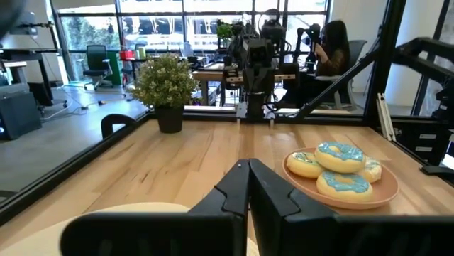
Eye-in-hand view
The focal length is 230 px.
Question: How wide is the cream donut located at (303, 166) where the fingers would close on it? (Unit: mm)
Answer: 65

